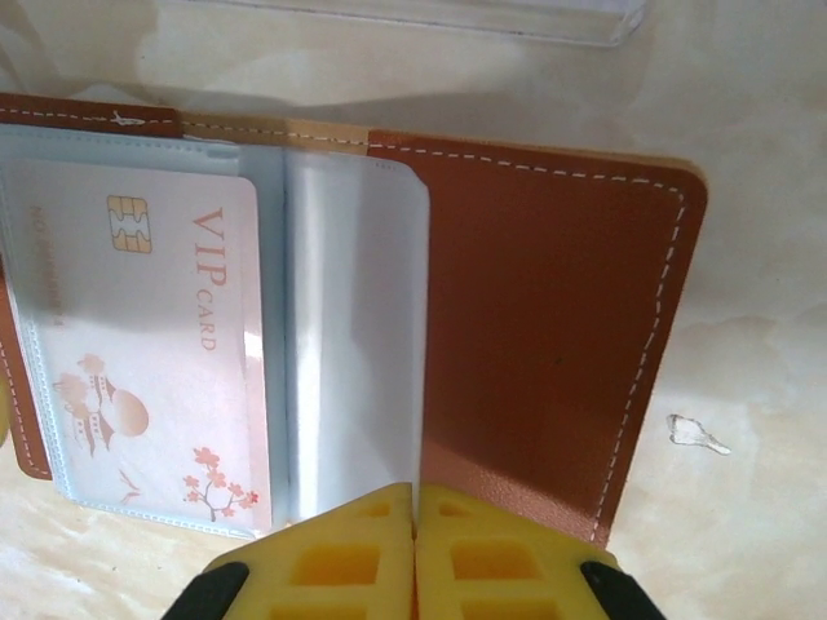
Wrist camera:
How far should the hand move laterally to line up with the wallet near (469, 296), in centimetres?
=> Maybe 1.1 centimetres to the right.
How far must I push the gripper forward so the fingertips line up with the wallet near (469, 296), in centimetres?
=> 3.1 centimetres ahead.
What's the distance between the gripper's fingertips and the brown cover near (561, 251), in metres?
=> roughly 0.057 metres
